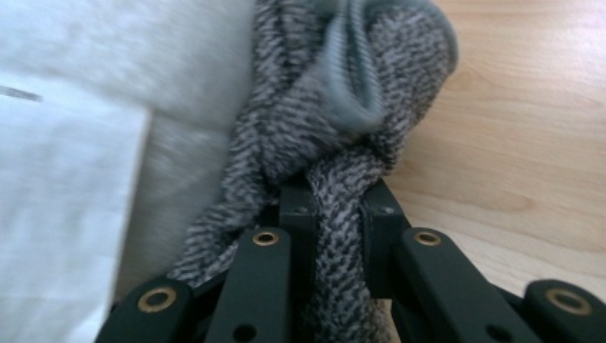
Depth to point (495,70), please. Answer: 16.2 cm
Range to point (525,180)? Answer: 13.1 cm
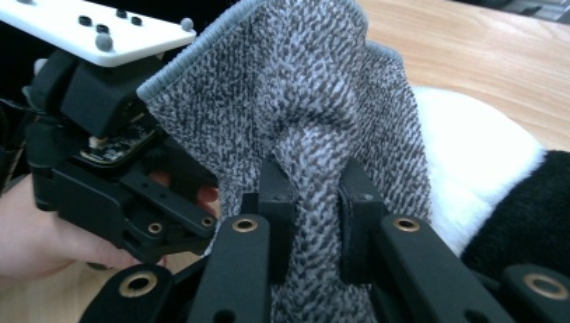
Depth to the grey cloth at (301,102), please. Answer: 8.2 cm
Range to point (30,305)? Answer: 23.4 cm
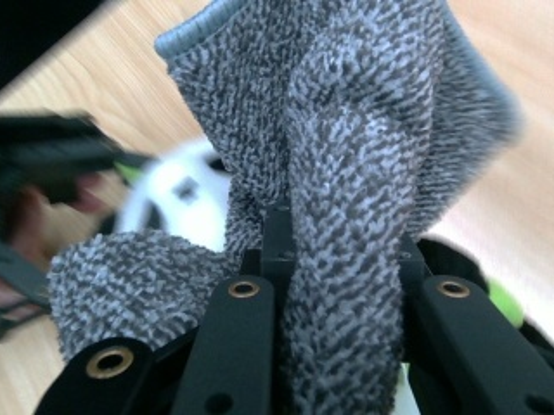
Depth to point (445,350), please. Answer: 6.0 cm
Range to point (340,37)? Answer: 7.7 cm
